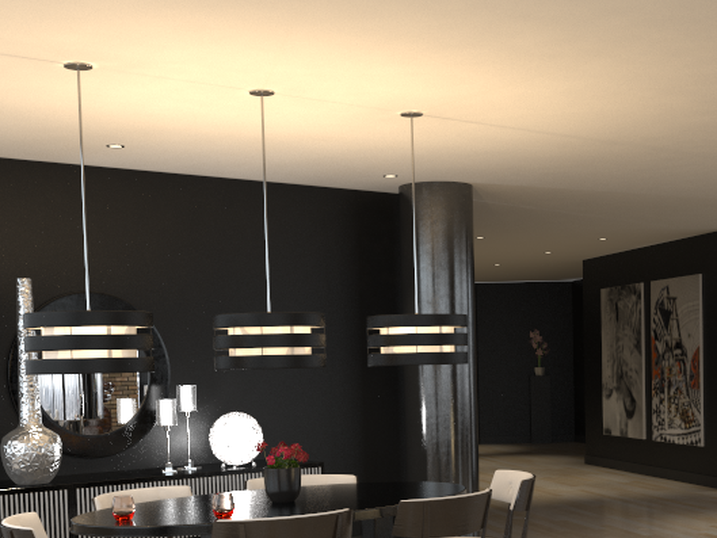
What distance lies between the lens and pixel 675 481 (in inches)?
517

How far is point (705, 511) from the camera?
10.5 meters

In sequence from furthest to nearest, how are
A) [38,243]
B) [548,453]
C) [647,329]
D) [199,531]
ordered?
[548,453], [647,329], [38,243], [199,531]

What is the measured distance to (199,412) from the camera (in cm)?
828

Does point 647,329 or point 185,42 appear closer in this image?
point 185,42

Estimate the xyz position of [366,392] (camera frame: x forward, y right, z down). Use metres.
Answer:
(9.09, 0.06, 0.94)

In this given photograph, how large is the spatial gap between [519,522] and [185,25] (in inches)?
259

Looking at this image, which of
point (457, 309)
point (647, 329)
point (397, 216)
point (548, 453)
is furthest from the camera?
point (548, 453)

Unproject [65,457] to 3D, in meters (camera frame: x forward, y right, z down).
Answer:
(7.72, -1.86, 1.20)

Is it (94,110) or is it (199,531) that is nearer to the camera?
(199,531)

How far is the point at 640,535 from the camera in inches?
362

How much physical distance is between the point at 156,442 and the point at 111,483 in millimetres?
855

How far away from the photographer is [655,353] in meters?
13.7

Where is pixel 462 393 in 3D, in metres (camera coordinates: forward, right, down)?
(8.75, 0.76, 0.91)

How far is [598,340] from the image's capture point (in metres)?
15.4

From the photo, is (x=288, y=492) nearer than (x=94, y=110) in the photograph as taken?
Yes

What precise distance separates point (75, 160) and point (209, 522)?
3417 mm

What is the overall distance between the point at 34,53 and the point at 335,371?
4213 mm

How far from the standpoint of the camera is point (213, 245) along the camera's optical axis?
8.46 meters

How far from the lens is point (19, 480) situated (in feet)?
23.3

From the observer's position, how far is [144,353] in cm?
807

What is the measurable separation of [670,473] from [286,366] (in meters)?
8.87

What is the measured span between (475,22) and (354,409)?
4728 mm
